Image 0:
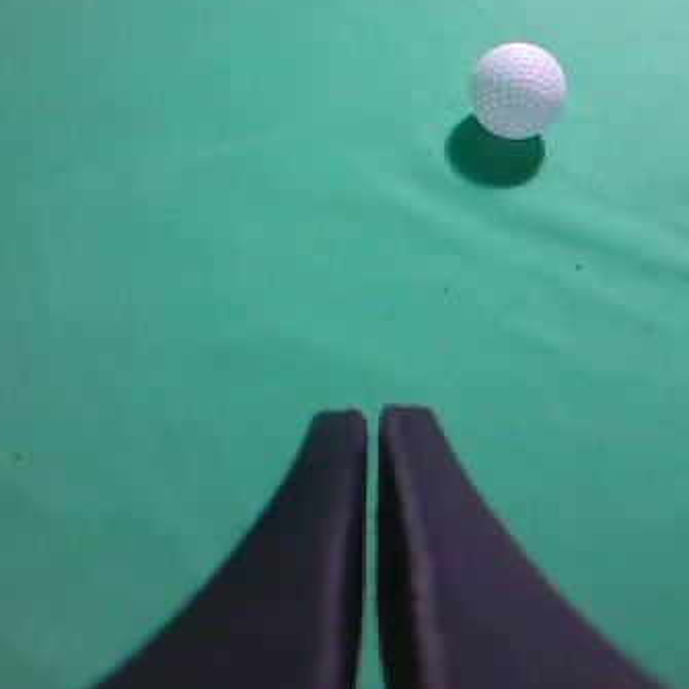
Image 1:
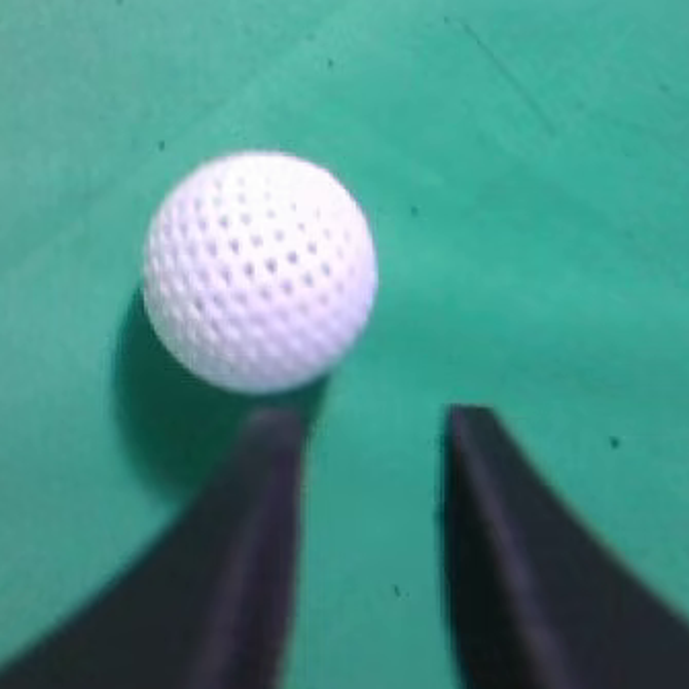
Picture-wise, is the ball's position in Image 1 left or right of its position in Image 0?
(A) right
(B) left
(B) left

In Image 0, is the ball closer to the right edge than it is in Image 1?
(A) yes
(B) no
(A) yes

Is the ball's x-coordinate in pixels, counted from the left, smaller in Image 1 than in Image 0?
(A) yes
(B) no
(A) yes

